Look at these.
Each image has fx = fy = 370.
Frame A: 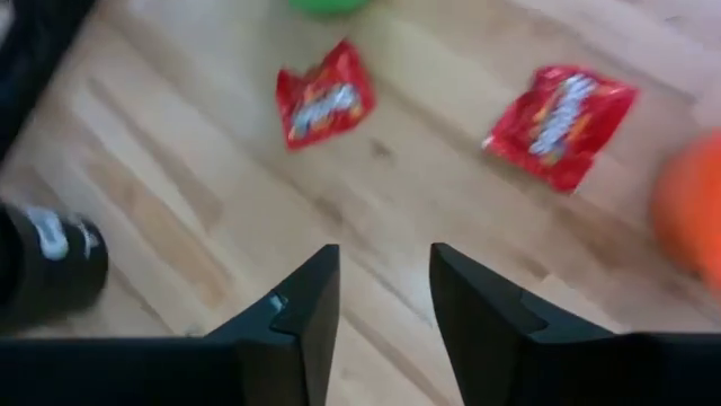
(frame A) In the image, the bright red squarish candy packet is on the right.
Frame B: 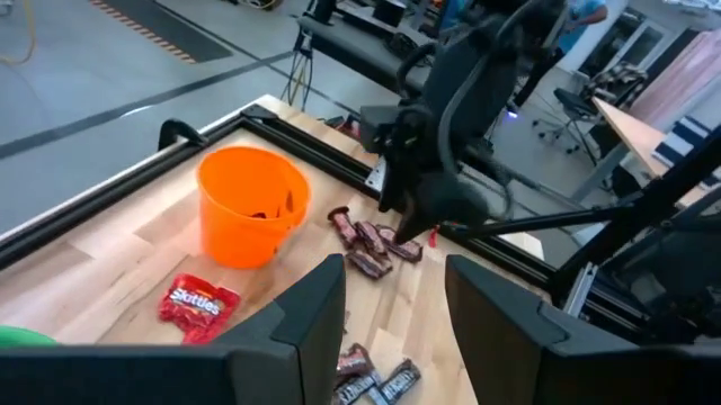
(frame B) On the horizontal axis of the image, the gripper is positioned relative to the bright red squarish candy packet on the right.
